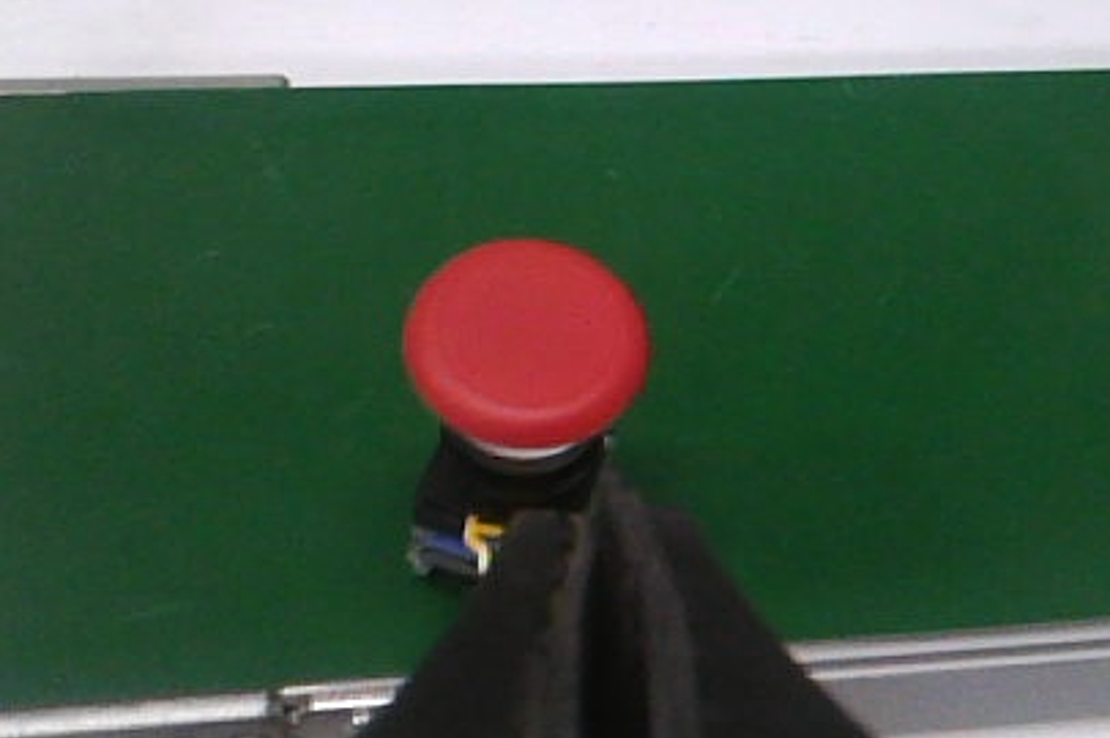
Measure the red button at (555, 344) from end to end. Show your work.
Physical size ≈ 4.1 cm
Endpoints: (405, 344), (649, 344)
Apparent size = 649 - 405 = 244 px
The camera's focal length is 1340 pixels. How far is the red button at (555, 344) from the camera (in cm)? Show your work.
Depth = focal length * physical size / apparent size = 1340 * 4.1 / 244 = 22.5 cm
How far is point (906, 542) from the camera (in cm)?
27.5
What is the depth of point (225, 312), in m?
0.292
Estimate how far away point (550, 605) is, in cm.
9.8
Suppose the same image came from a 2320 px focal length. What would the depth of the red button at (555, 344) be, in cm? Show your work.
Depth = focal length * physical size / apparent size = 2320 * 4.1 / 244 = 39.0 cm
